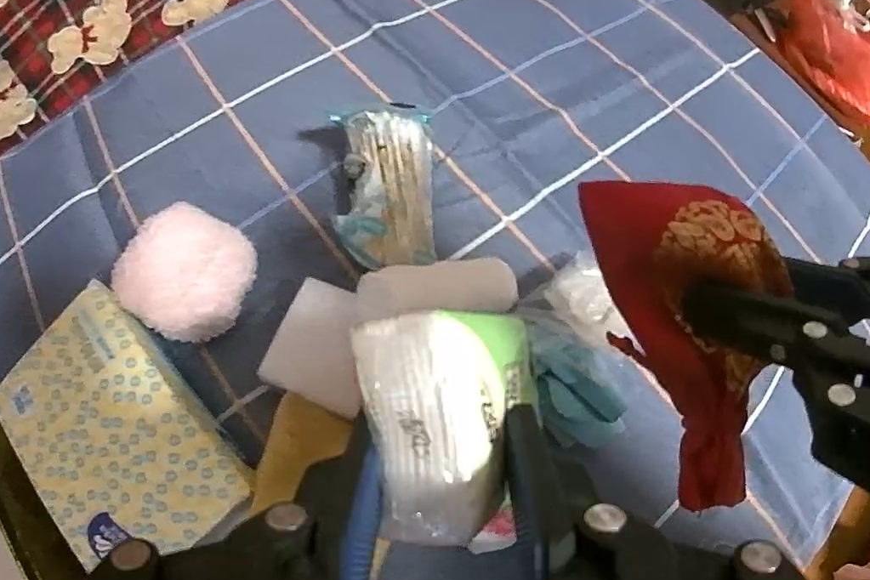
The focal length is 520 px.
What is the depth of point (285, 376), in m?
0.228
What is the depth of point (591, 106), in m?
0.346
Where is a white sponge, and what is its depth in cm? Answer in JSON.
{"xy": [314, 346], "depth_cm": 23.5}
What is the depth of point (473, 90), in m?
0.342
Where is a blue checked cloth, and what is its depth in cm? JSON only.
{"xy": [547, 47], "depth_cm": 36.8}
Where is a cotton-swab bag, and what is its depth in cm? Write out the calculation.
Location: (390, 183)
Endpoints: (348, 189), (432, 186)
Apparent span = √((432 - 348)² + (189 - 186)²) = 84 px
Actual span ≈ 4.6 cm
Depth = focal length · actual span / apparent span = 520 · 4.6 / 84 = 28.5 cm
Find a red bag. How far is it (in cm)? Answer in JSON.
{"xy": [844, 47], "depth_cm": 63.7}
